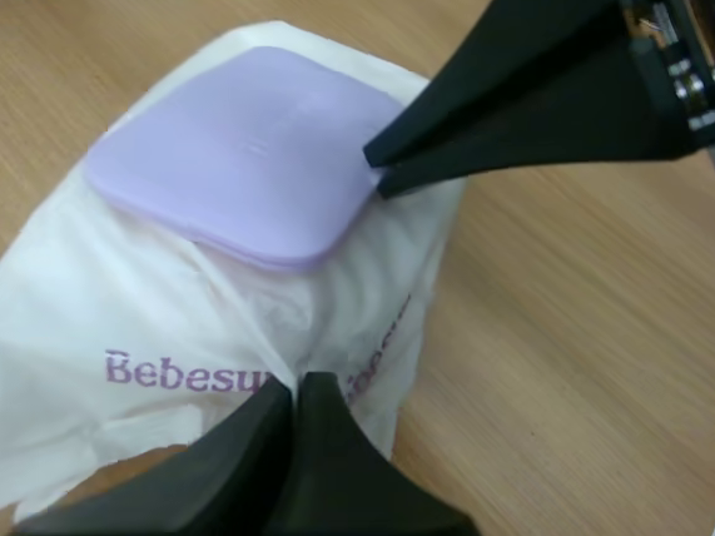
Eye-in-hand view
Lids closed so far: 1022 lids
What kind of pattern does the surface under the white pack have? It has a light brown wood grain pattern.
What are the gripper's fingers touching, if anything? A white pack with a purple lid
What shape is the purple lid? It is a flat rectangle with rounded corners.
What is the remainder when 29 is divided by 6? The remainder is 5
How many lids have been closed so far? So far, 1022 lids have been closed.
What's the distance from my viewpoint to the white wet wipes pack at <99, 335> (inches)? 5.7
